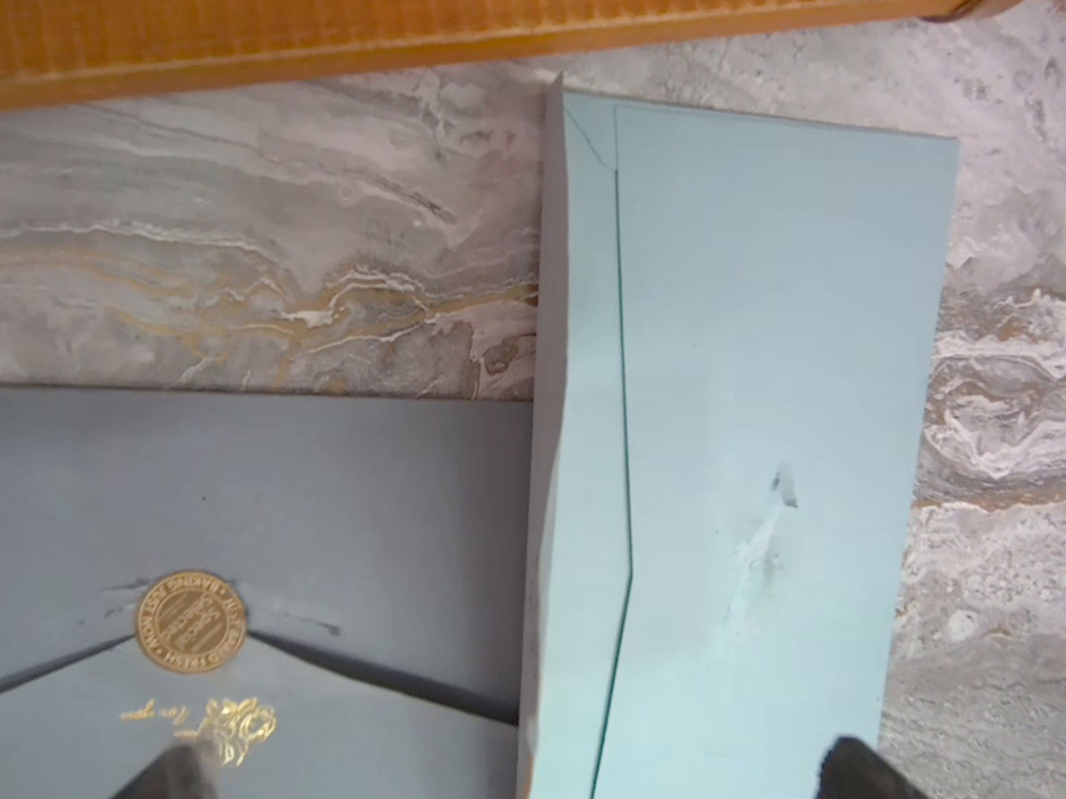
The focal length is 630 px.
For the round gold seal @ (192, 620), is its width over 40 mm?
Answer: no
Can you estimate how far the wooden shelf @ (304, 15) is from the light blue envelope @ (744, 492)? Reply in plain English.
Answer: About 146 mm apart.
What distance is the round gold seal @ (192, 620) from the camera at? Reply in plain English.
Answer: 154 mm, roughly.
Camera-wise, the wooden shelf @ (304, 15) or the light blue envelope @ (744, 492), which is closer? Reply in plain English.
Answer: The wooden shelf is closer.
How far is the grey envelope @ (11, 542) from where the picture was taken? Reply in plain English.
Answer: Roughly 145 mm from the viewpoint.
